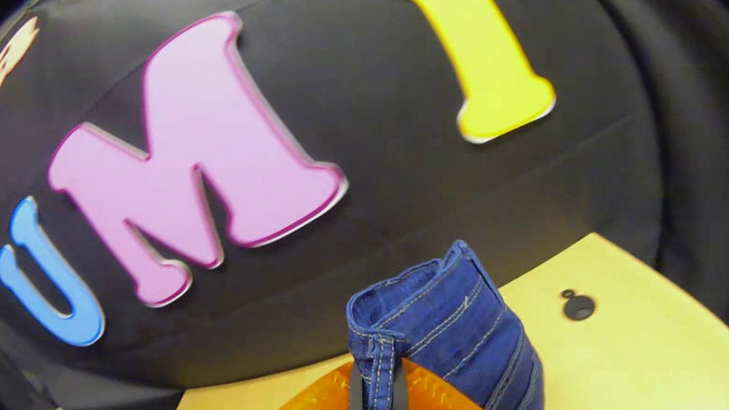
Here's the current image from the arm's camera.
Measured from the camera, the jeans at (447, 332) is thirteen centimetres away.
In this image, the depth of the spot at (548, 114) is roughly forty-two centimetres.
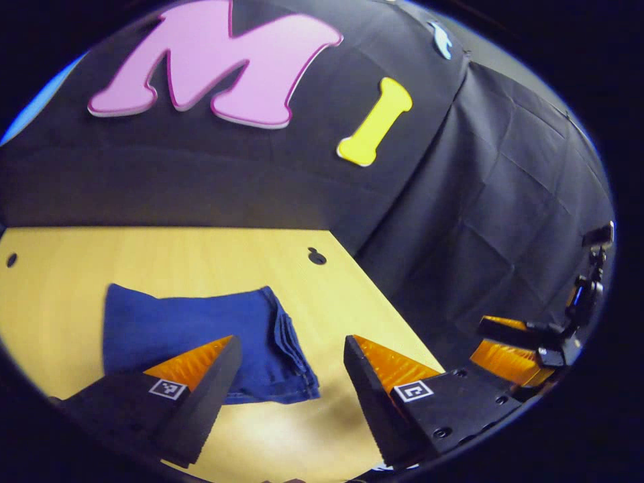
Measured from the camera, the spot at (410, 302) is eighty-six centimetres away.
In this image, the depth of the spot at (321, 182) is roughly forty-six centimetres.
